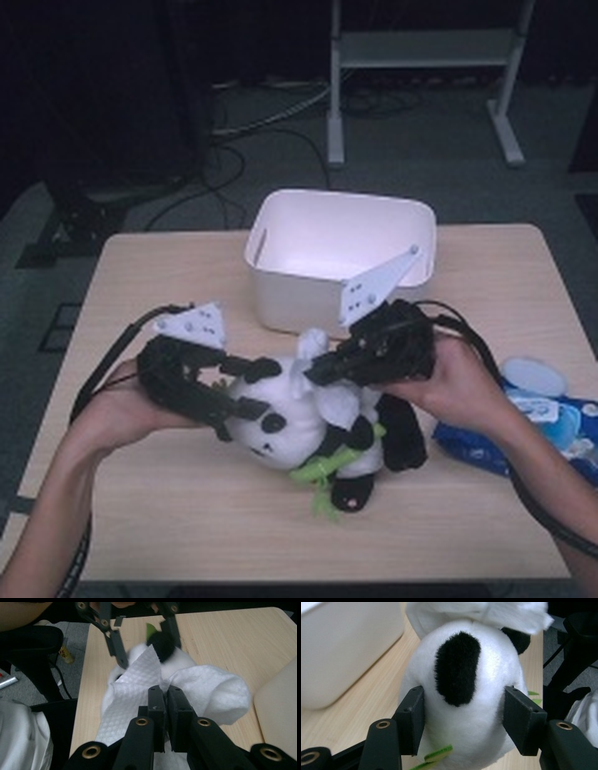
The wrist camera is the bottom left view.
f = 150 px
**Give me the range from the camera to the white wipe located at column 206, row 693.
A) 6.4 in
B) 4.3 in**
B

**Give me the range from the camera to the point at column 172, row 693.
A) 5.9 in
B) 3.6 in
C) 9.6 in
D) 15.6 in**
B

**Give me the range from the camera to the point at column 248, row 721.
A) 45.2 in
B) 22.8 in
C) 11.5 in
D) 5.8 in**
C

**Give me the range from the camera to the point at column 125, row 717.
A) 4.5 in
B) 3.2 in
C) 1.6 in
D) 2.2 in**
A

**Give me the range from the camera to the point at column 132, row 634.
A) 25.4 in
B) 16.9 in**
B

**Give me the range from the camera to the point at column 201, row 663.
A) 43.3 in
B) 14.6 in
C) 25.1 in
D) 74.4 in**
B

